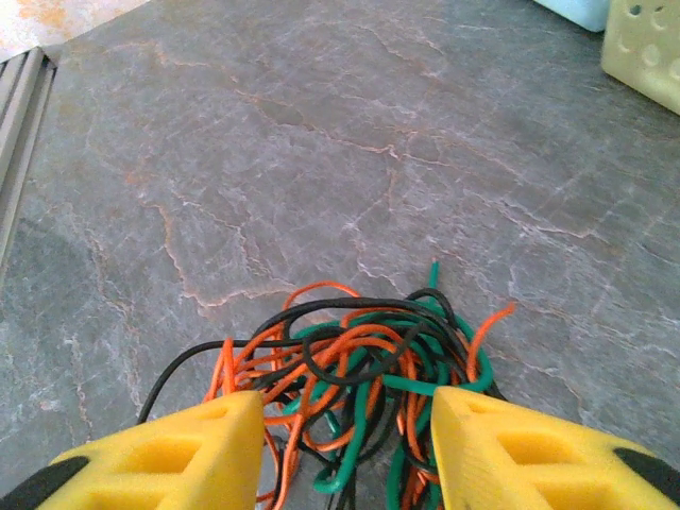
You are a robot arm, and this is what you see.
Between pixel column 639, row 22 and pixel column 369, row 56, which is nearer the lens?
Pixel column 639, row 22.
Let me check the distance from pixel column 617, row 395 to pixel column 481, row 135. Answer in centimetres.
13.2 cm.
Tell me the distance from the viewpoint to pixel column 617, row 395. Answer in centimetres.
12.6 cm.
distance from camera to pixel column 550, row 68, in centimetres?
22.3 cm.
Work out how far pixel column 369, row 56 is from pixel column 408, row 155. Answer in centimetres.
10.9 cm.
